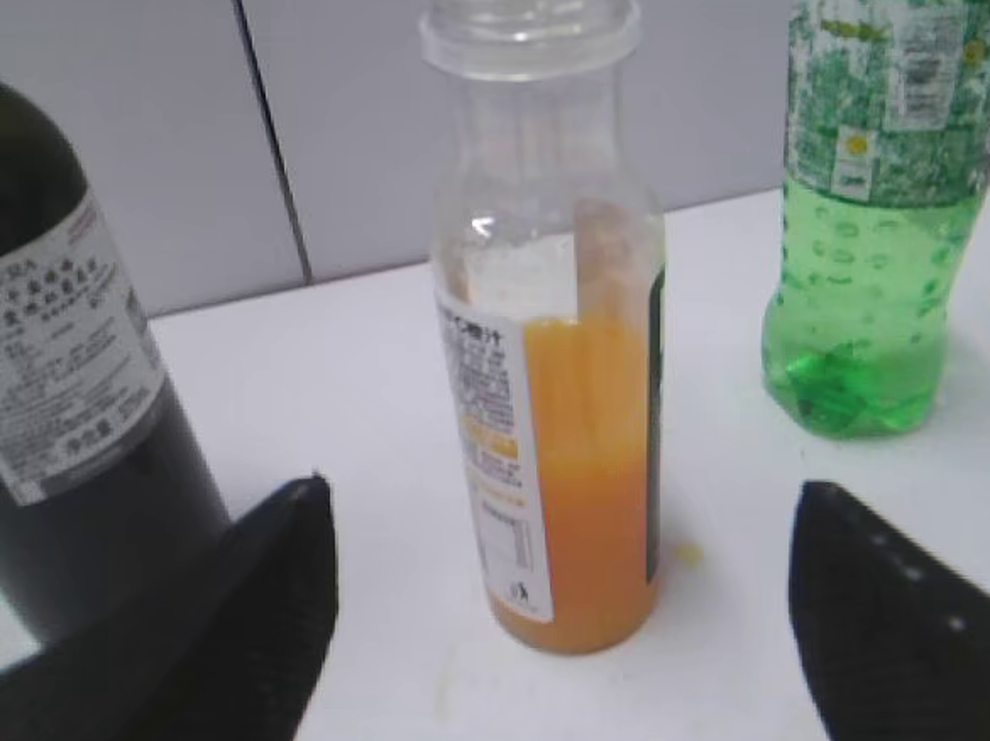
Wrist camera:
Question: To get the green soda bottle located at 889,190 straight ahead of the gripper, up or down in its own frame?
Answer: up

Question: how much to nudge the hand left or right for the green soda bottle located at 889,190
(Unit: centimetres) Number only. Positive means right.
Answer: +9.4

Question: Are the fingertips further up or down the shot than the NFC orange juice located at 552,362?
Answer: down

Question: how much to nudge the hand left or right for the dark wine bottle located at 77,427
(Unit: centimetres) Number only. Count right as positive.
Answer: -10.5

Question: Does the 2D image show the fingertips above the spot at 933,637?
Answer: yes

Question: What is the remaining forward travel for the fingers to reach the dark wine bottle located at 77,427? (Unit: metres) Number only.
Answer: 0.062

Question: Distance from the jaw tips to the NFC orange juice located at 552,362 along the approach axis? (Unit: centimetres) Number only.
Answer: 5.6

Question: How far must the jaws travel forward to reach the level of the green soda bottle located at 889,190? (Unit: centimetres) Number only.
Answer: 13.1

